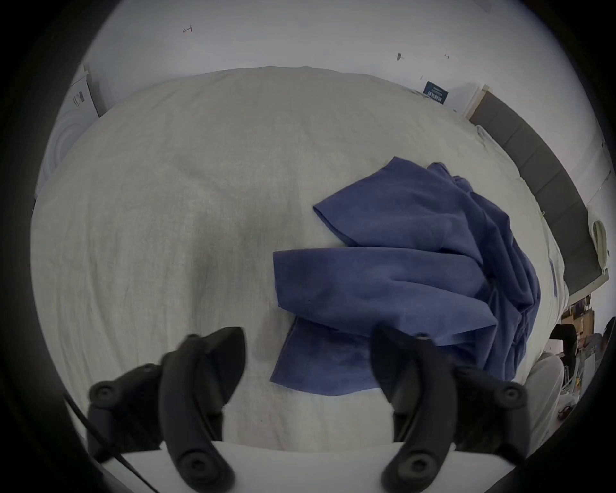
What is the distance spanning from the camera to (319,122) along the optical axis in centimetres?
23.4

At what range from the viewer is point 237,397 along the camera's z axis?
0.299 ft

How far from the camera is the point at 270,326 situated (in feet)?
0.381

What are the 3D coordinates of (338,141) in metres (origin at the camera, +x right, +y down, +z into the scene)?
(0.040, -0.142, 0.216)

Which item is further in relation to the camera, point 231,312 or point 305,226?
point 305,226

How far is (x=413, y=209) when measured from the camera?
0.177 m

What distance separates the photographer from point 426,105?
1.600 feet

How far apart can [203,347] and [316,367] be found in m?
0.074

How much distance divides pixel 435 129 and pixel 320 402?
0.596 metres

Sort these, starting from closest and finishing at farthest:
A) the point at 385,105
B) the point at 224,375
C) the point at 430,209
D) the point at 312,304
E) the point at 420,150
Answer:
the point at 224,375, the point at 312,304, the point at 430,209, the point at 420,150, the point at 385,105

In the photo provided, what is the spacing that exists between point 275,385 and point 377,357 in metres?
0.072

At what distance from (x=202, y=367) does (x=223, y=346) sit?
0.073 feet

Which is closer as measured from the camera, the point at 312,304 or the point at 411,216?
the point at 312,304

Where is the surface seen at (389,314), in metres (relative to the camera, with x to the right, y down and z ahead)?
(0.063, 0.053, 0.126)

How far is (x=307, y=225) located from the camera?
0.154 metres

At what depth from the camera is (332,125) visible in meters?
0.234

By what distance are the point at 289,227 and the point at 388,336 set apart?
11.0 centimetres

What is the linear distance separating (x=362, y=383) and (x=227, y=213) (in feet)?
0.570

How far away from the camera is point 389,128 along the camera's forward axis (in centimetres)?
26.9

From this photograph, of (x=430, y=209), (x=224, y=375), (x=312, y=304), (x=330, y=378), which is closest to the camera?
(x=224, y=375)

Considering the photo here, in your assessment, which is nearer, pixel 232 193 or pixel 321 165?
pixel 232 193

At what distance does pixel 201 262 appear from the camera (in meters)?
0.126

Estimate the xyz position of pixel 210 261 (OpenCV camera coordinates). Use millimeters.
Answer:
(-76, 11, 128)
